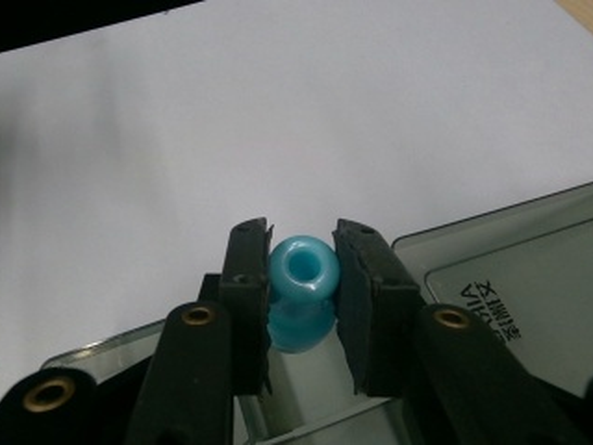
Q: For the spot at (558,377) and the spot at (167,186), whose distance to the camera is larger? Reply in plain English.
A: Measured from the camera, the farther of the spot at (558,377) and the spot at (167,186) is the spot at (167,186).
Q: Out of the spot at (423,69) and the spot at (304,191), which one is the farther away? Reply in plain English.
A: Of the spot at (423,69) and the spot at (304,191), the more distant from the viewpoint is the spot at (423,69).
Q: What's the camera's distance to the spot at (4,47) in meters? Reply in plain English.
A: In this image, the depth of the spot at (4,47) is roughly 0.282m.
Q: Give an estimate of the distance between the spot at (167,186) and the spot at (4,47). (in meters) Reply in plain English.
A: Measured in 3D, the distance from the spot at (167,186) to the spot at (4,47) is 0.195m.
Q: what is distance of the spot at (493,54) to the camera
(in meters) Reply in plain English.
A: In camera coordinates, the spot at (493,54) has a depth of 0.265m.
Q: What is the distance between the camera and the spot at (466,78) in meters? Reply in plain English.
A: The camera sees the spot at (466,78) at a depth of 0.255m.
